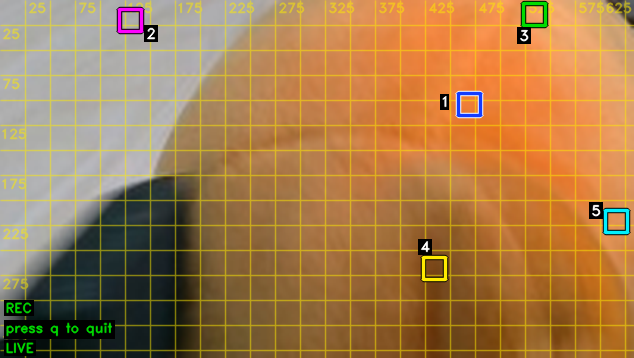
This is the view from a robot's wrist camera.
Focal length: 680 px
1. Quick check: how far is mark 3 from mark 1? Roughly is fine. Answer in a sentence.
The actual distance between mark 3 and mark 1 is close to 17 millimetres.
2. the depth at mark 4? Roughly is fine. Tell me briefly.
The camera is separated from mark 4 by 78 millimetres.
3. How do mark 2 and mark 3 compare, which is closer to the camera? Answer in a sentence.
Measured from the camera, the closer of mark 2 and mark 3 is mark 3.
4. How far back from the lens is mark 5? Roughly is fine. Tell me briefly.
The camera is separated from mark 5 by 79 millimetres.
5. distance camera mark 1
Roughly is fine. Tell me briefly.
The camera depth at mark 1 is 81 millimetres.
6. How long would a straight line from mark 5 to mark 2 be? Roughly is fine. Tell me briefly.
The distance from mark 5 to mark 2 is 227 millimetres.
